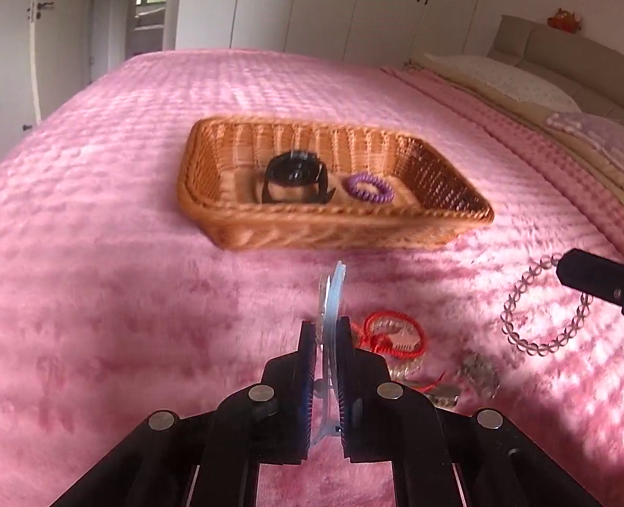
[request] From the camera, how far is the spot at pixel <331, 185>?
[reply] 350 millimeters
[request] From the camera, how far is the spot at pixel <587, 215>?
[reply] 521 millimeters
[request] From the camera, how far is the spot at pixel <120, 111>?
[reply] 473 millimeters
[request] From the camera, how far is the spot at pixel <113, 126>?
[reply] 418 millimeters
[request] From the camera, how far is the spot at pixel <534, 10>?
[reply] 1211 millimeters
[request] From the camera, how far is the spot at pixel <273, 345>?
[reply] 203 millimeters
